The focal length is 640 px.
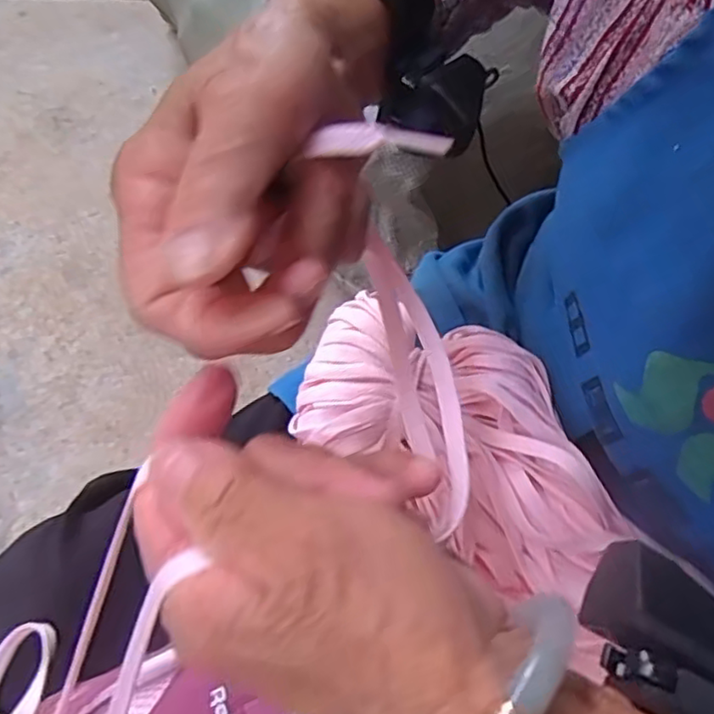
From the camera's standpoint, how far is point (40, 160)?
0.998 metres

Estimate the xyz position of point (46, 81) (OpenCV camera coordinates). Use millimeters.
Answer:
(-525, -479, 1088)

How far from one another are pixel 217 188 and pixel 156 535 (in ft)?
0.320

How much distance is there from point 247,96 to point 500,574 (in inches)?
8.92

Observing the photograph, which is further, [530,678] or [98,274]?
[98,274]

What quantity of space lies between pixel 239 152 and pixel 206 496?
9.2 centimetres

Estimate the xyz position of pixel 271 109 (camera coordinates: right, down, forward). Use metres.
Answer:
(-0.023, -0.069, 0.170)

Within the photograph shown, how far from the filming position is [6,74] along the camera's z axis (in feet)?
3.609

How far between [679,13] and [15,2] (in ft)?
4.573

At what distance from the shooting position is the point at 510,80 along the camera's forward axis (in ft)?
2.131

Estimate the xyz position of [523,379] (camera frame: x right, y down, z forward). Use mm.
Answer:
(85, 9, 316)

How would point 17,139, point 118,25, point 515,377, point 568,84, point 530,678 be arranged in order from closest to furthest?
1. point 530,678
2. point 568,84
3. point 515,377
4. point 17,139
5. point 118,25

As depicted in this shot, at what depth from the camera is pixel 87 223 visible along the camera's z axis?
939 mm

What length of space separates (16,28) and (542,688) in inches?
55.30

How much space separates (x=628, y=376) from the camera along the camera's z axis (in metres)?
0.254

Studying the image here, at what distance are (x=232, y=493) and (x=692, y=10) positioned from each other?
0.686 feet

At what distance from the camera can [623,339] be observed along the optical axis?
0.828ft

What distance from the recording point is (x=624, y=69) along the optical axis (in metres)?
0.229

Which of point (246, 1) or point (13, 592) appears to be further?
point (246, 1)

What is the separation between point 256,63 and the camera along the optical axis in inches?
6.94

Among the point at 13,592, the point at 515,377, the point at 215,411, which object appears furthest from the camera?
the point at 13,592

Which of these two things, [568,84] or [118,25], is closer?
[568,84]

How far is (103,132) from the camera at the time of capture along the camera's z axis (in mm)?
1035
